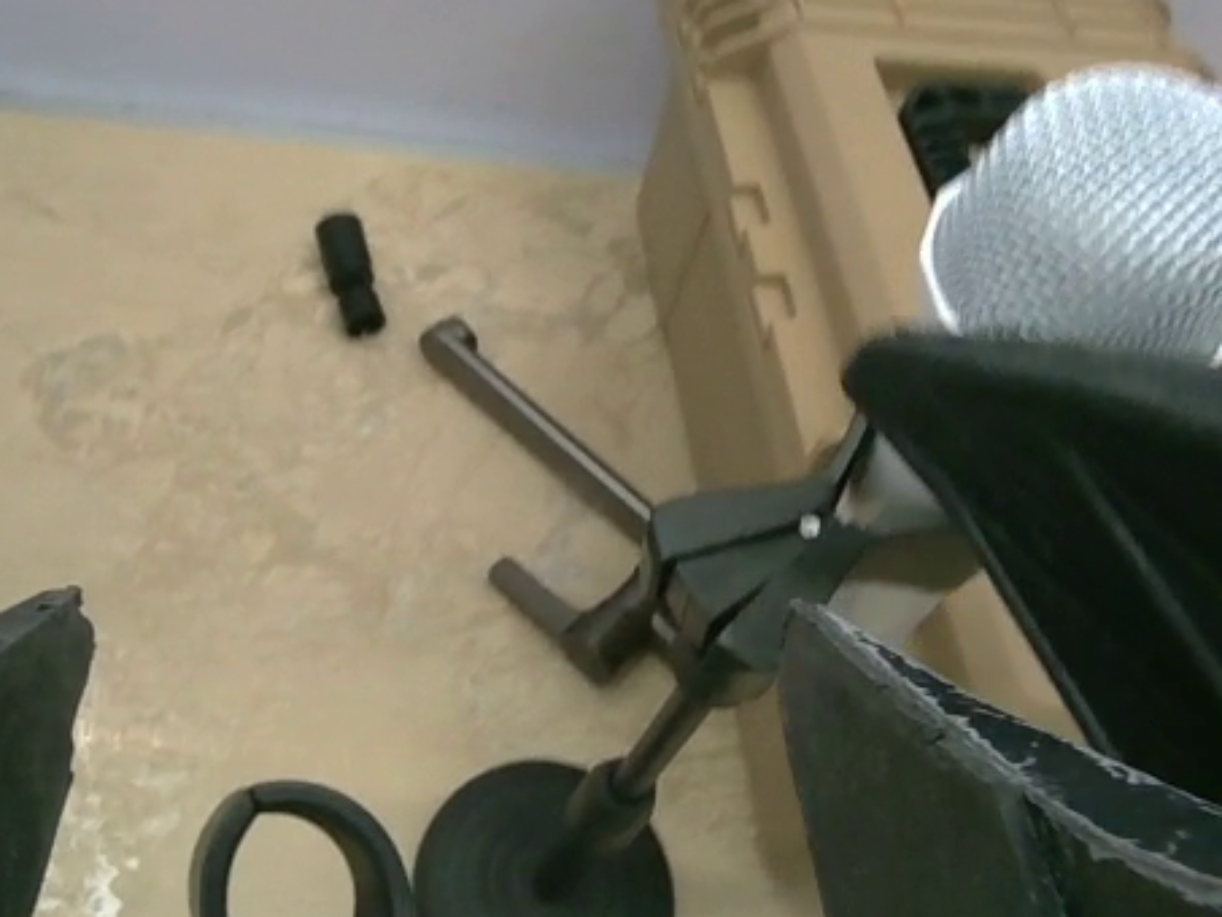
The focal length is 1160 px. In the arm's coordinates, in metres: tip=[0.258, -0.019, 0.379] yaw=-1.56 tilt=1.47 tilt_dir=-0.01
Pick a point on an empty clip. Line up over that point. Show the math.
Empty clip: pixel (295, 896)
Going straight down, the gripper lands at: (378, 899)
Offset right in the image ≈ -0.024 m
Offset up in the image ≈ 0.059 m
Image right, in the arm's axes = (cos(yaw), sin(yaw)) = (cos(-1.56), sin(-1.56)) = (0.011, -1.000)
Image up, in the arm's axes = (-sin(yaw), cos(yaw)) = (1.000, 0.011)
Move = offset right × image right + offset up × image up = -0.024 × (0.011, -1.000) + 0.059 × (1.000, 0.011) = (0.059, 0.025) m
Target = tip + move = (0.258, -0.019) + (0.059, 0.025) = (0.317, 0.006) m
Length of the move = √(0.059² + 0.025²) = 0.064 m
Lined up to begin with (within 0.02 m)? 0.064 ≥ 0.02, so no
